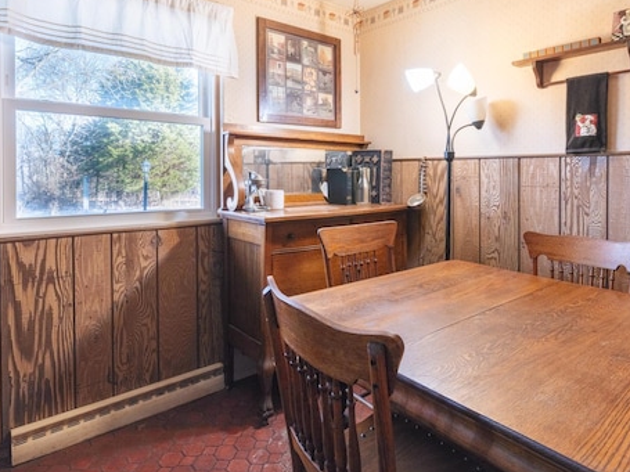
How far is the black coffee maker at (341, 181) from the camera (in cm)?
267.5
